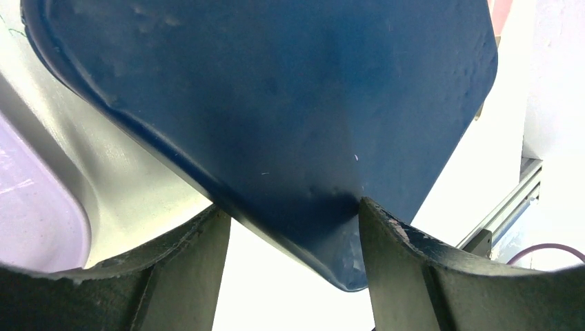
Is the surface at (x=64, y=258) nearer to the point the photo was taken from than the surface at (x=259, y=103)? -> no
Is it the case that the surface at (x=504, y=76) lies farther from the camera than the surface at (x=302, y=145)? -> yes
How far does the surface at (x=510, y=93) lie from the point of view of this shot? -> 0.377 m
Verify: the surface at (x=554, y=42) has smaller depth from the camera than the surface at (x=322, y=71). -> no
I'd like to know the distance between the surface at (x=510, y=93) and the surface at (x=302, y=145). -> 0.384 m
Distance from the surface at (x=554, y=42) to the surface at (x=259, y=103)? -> 0.537 m
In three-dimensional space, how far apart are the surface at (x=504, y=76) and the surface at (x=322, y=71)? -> 0.349 m
